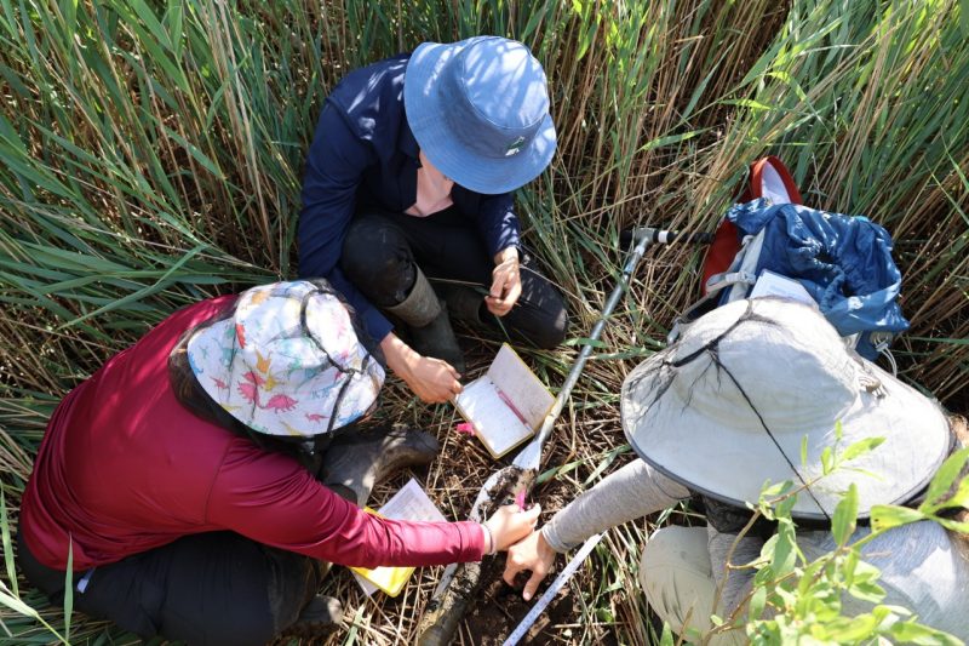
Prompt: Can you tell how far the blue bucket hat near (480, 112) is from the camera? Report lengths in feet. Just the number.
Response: 4.8

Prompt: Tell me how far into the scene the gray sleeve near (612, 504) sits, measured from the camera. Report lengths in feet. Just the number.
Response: 4.9

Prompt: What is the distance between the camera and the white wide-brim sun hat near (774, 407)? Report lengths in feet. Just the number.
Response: 3.9

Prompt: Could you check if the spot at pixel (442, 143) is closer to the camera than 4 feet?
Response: No

